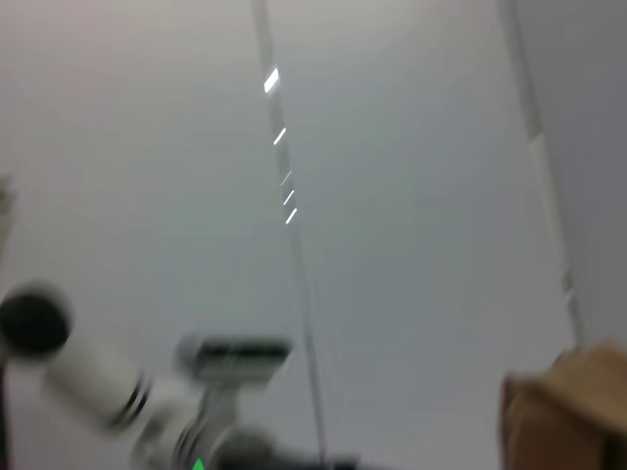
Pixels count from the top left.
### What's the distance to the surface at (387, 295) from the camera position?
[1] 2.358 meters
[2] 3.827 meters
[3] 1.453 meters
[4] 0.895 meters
[4]

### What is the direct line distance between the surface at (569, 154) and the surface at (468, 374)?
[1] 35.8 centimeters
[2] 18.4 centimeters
[1]

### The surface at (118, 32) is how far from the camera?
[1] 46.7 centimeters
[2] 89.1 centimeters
[2]

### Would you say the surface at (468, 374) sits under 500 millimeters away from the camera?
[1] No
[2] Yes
[1]

